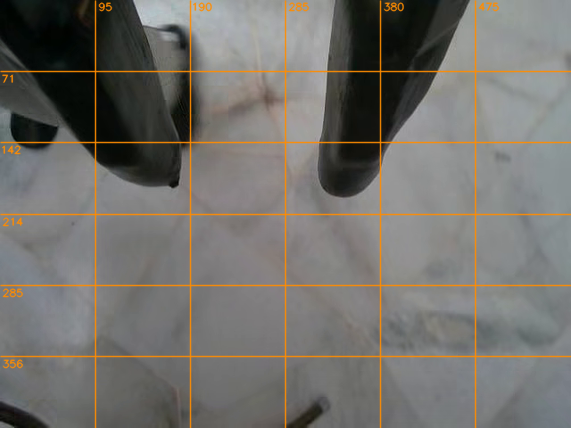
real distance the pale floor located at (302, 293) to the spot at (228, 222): 7 inches
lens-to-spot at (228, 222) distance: 26 inches
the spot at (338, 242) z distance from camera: 27 inches
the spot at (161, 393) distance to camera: 27 inches
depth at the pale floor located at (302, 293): 27 inches
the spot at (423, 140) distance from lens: 27 inches
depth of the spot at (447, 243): 27 inches
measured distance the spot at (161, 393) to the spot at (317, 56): 27 inches
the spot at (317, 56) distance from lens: 25 inches
